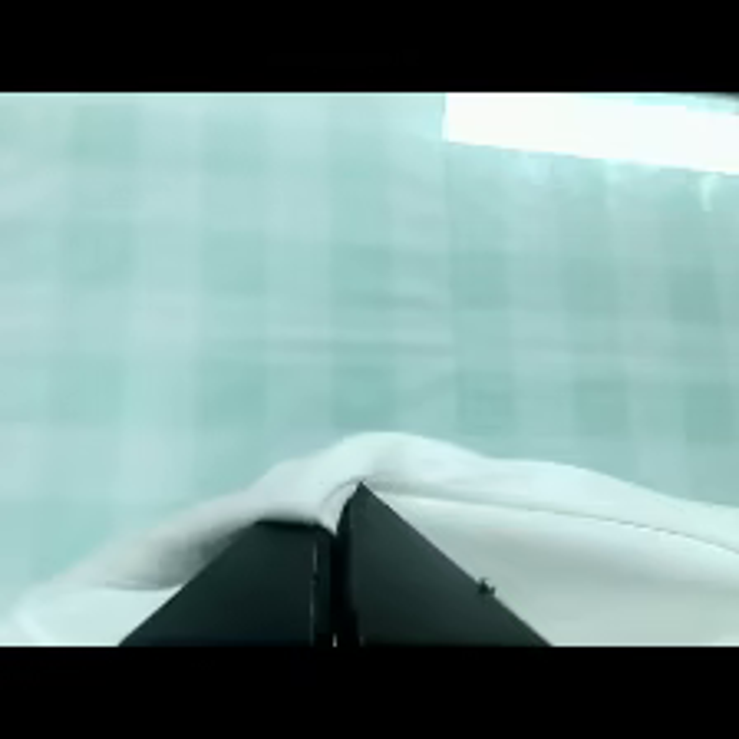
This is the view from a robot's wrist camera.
Measured from the camera, the spot at [433, 351] is 472 mm away.
In this image, the spot at [625, 328] is behind the spot at [153, 400] by roughly 74 mm.
In camera coordinates, the spot at [480, 410] has a depth of 468 mm.
The depth of the spot at [361, 166] is 491 mm.
Between the spot at [433, 173] and the spot at [117, 364], the one lying at greater depth is the spot at [433, 173].
The vector from the spot at [117, 364] to the spot at [625, 328] has a length of 311 mm.
